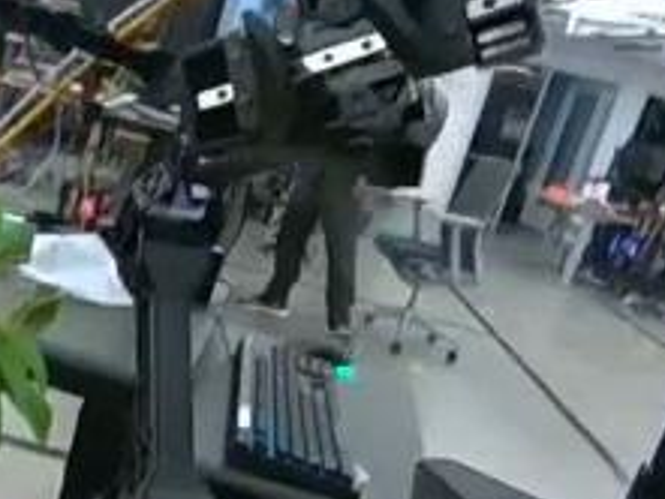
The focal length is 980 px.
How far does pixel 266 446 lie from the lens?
43.68 inches

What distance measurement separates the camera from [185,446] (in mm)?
778

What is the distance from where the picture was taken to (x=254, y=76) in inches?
20.32

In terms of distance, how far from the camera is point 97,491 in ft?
3.410

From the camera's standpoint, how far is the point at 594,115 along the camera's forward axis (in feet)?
17.321

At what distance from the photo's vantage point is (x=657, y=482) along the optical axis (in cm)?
76.9

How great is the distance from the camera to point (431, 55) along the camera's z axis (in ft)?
1.615

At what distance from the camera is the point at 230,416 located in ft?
3.866

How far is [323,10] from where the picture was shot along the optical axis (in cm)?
53.2
